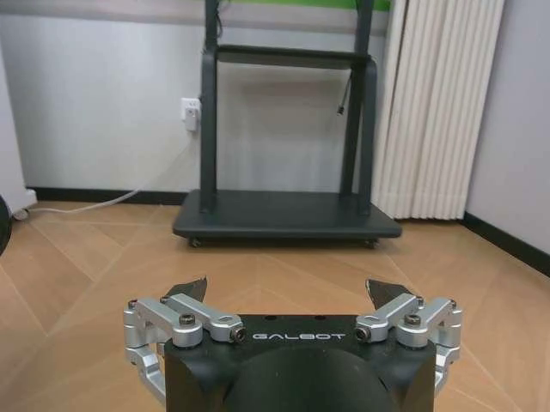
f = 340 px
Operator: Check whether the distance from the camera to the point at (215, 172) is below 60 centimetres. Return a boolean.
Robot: false
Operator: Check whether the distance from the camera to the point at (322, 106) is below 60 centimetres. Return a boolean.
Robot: false
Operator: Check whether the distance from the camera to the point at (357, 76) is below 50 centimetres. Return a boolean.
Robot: false
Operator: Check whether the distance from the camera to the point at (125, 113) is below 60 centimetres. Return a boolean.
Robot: false
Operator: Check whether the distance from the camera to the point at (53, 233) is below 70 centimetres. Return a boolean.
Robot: false
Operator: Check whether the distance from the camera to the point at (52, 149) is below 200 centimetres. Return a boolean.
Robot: true
